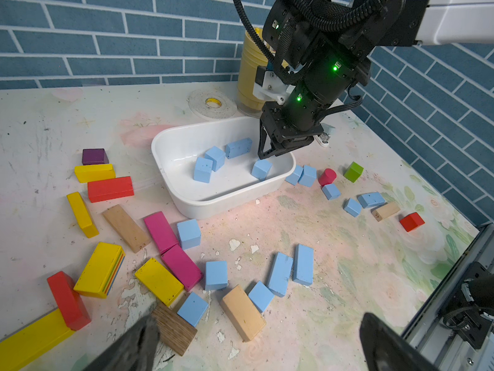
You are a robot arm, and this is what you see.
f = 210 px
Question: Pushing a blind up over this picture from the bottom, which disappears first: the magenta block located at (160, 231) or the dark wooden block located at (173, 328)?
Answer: the dark wooden block

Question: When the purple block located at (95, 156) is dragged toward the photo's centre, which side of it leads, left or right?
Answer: right

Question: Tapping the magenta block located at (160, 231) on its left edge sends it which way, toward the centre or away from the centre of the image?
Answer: toward the centre

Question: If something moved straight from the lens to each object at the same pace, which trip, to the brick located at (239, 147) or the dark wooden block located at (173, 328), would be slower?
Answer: the brick

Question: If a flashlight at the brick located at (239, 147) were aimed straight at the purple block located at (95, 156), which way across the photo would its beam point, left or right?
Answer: left

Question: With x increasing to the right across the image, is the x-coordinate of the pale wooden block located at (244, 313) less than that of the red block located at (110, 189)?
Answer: no

